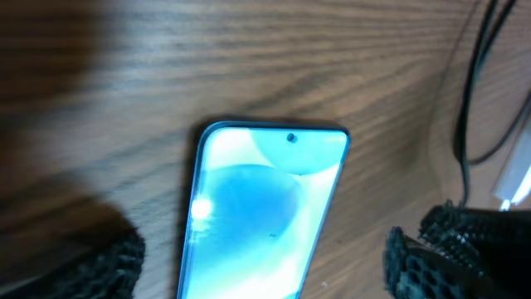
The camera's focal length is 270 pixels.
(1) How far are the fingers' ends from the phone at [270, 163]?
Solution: around 31 millimetres
